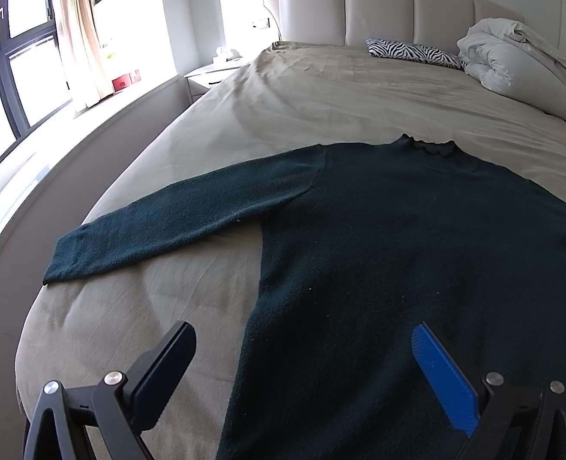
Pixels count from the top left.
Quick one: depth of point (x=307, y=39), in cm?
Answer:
142.8 cm
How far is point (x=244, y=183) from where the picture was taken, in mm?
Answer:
308 mm
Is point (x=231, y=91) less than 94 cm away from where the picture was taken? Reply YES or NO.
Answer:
YES
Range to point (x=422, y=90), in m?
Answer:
0.634 m
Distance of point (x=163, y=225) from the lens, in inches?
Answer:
10.8 in
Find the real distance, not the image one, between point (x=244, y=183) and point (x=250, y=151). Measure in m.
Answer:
0.094 m
